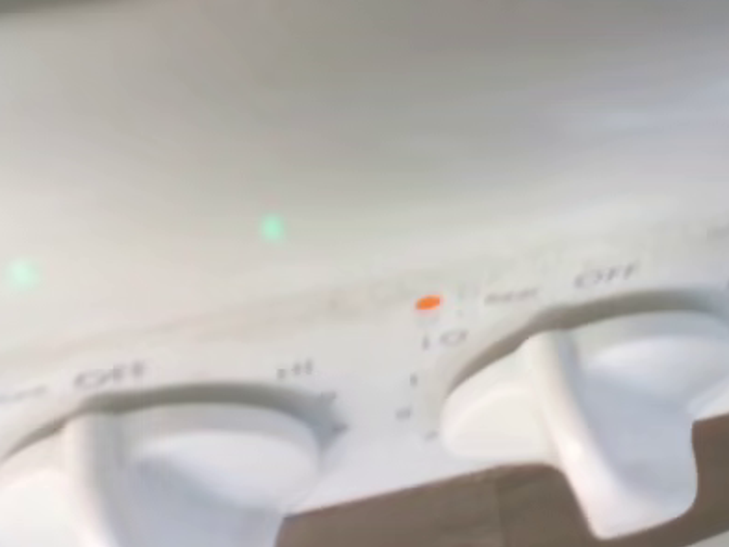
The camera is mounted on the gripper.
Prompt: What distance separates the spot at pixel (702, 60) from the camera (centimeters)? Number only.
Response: 12.8

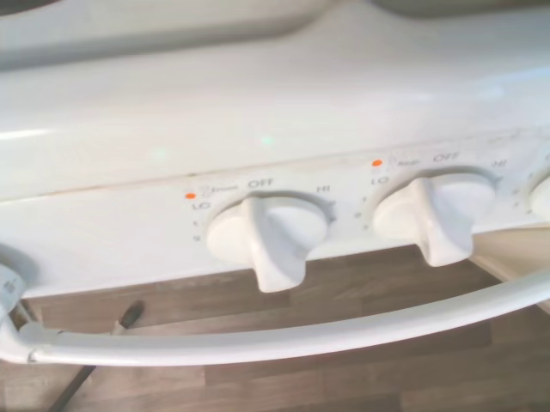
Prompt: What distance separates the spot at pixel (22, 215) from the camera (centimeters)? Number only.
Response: 18.3

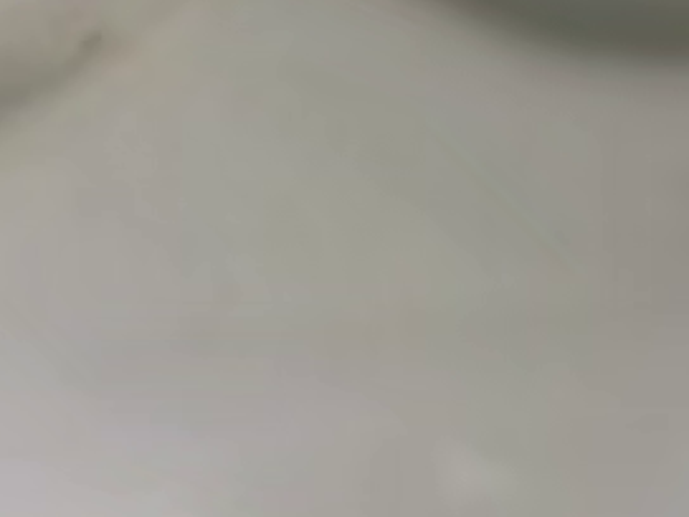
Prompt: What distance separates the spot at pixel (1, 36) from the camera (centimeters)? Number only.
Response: 9.3

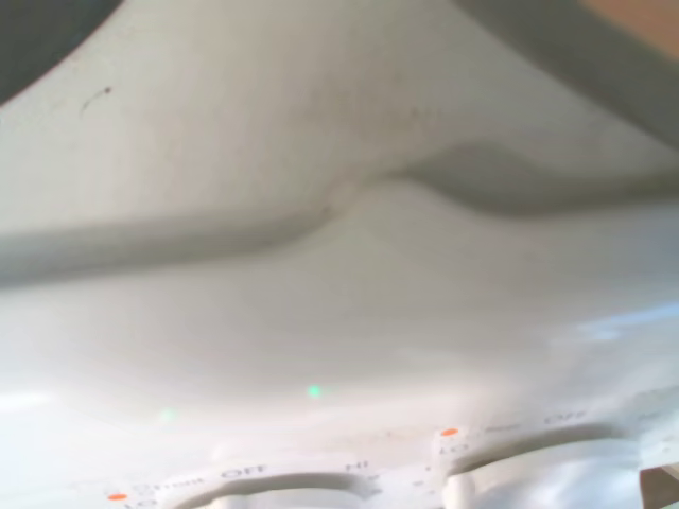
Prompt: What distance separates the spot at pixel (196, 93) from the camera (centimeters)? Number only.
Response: 11.5

